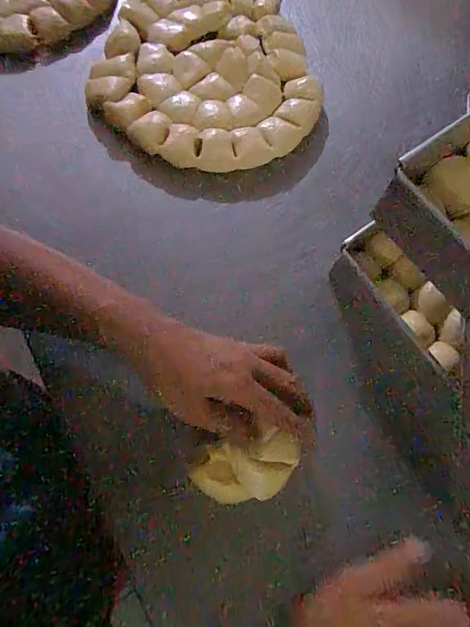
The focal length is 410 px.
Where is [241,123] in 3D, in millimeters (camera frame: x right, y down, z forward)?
(7, -213, 431)

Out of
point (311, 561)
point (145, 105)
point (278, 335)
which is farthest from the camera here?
point (145, 105)

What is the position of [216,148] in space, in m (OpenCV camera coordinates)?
(-0.021, -0.182, 0.429)

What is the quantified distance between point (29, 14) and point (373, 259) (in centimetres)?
51.6

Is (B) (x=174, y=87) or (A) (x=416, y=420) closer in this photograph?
(A) (x=416, y=420)

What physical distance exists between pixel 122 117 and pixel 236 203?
160 millimetres

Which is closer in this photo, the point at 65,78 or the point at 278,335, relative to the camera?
the point at 278,335

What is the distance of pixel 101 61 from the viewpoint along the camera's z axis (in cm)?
45.0

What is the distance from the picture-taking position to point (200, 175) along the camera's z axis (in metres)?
0.43

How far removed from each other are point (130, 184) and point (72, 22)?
26.2 centimetres

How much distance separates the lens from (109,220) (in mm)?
430

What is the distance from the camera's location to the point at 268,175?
434 mm

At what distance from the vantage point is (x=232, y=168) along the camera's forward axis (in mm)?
431

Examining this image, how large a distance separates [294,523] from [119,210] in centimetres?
32.5

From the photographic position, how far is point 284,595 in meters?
0.33

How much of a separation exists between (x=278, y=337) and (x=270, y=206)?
0.459ft

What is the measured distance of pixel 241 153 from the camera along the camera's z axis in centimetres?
42.7

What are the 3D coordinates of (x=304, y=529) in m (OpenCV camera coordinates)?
(0.054, 0.158, 0.349)

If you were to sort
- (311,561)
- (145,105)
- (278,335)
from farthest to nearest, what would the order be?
1. (145,105)
2. (278,335)
3. (311,561)

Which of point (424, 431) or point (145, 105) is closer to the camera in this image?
point (424, 431)

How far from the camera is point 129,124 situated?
429mm

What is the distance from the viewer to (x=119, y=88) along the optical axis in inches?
17.29

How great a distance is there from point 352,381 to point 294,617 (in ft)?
0.54
